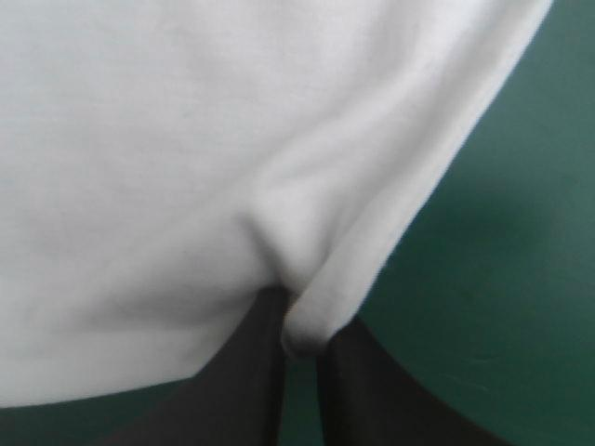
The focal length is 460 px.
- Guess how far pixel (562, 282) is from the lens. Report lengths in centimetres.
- 11.2 centimetres
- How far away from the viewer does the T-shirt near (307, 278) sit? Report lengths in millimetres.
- 113 millimetres
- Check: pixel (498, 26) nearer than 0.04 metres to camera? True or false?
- false
